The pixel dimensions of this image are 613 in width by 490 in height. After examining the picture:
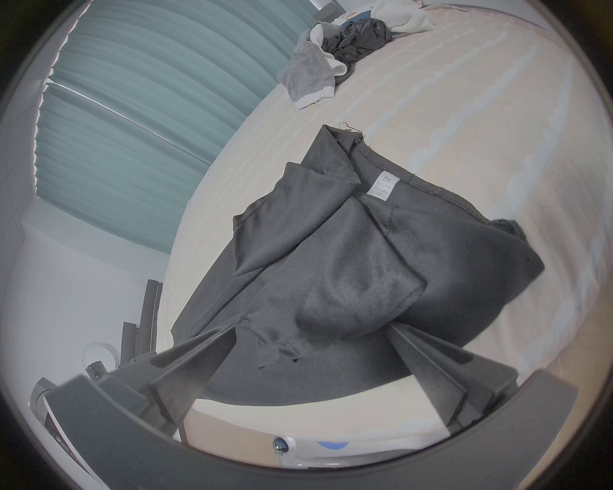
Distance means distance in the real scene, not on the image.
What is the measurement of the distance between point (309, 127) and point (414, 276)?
28.0 centimetres

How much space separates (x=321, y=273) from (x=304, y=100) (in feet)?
1.238

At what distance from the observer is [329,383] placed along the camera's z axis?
3.67 inches

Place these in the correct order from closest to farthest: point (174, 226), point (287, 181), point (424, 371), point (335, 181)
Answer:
point (424, 371), point (335, 181), point (287, 181), point (174, 226)

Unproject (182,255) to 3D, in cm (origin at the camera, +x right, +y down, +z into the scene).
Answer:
(-53.9, 4.4, 61.6)

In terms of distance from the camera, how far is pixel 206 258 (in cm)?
35.6

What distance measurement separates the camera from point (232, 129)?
124.0 centimetres

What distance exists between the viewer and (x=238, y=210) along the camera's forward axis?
12.36 inches

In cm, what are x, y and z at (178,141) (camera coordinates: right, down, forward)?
(-117.7, -95.1, 112.7)

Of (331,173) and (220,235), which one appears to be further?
(220,235)

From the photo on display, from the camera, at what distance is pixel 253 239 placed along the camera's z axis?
0.210m

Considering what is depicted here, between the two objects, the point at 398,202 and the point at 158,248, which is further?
the point at 158,248

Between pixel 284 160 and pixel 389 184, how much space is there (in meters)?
0.195

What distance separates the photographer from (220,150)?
1346 mm

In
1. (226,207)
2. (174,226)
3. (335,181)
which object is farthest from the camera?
(174,226)

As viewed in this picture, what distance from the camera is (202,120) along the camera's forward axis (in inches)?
42.58

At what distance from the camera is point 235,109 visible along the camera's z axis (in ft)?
3.634

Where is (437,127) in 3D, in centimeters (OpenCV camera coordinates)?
(11.7, -10.5, 10.4)

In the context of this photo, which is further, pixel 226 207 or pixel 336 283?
pixel 226 207

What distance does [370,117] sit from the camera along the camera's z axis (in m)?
0.163

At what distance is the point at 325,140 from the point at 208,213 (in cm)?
47.8

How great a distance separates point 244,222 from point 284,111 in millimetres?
384

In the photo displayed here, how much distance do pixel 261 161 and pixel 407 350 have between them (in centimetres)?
38.2
